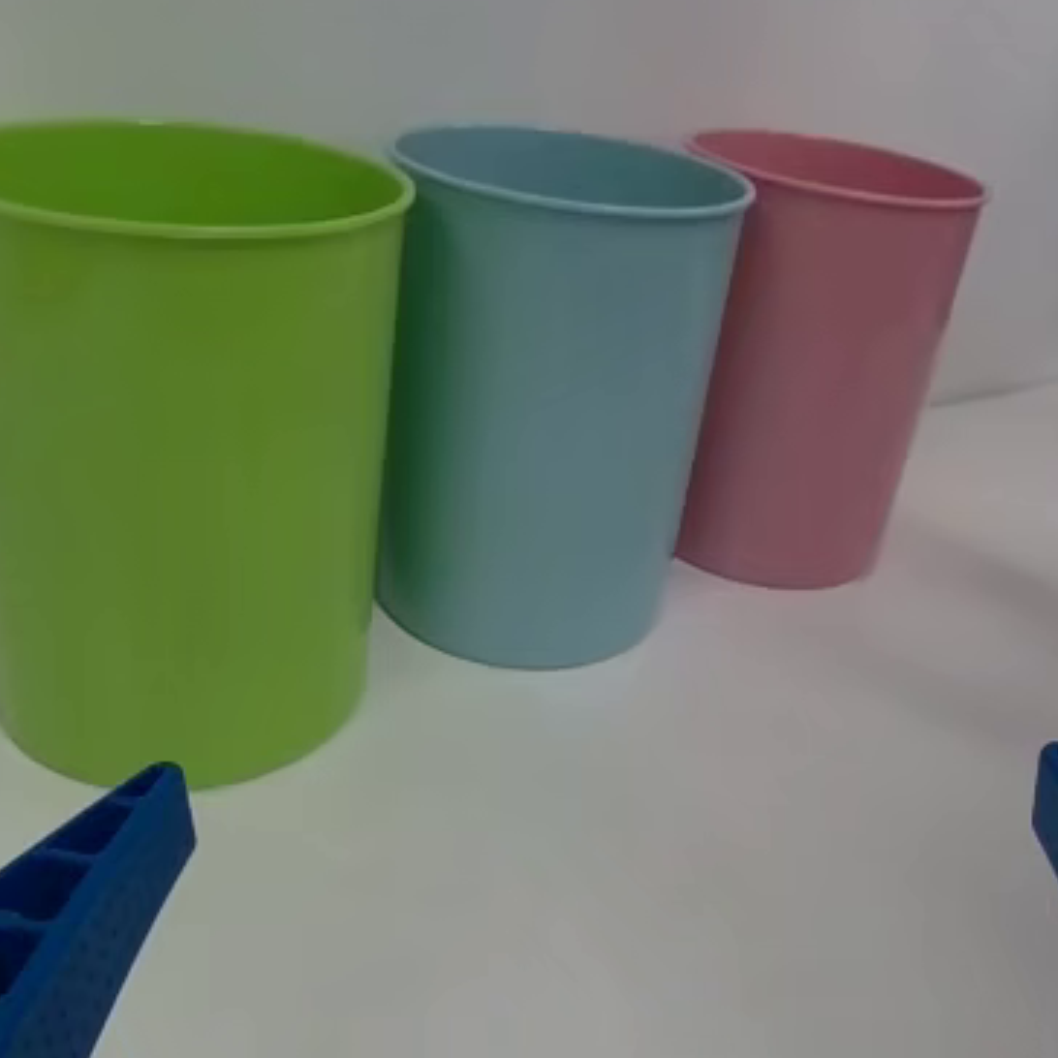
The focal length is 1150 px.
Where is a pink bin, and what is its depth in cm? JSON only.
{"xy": [818, 356], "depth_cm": 57.1}
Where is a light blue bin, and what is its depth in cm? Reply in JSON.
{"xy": [556, 405], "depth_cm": 47.6}
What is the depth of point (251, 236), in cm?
35.2
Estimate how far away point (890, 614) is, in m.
0.620
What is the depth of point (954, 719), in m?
0.536
